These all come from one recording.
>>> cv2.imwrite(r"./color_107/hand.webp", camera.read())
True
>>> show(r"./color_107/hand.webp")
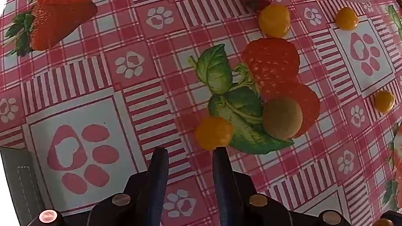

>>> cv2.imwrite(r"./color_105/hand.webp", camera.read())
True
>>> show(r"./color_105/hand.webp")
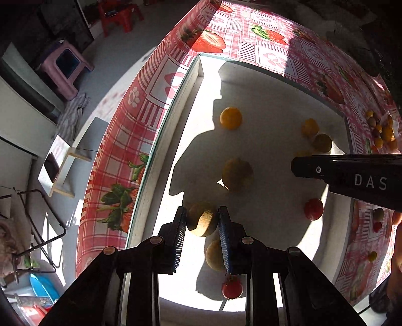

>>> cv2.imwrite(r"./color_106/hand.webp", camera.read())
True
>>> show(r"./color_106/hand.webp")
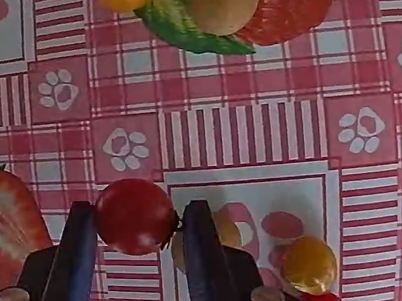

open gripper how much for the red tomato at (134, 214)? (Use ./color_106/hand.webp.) 22 millimeters.
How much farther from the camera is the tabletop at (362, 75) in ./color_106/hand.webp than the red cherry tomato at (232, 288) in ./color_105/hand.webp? 57 millimeters.
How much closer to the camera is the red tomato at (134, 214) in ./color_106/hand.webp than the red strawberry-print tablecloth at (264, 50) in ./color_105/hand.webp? 83 millimeters.
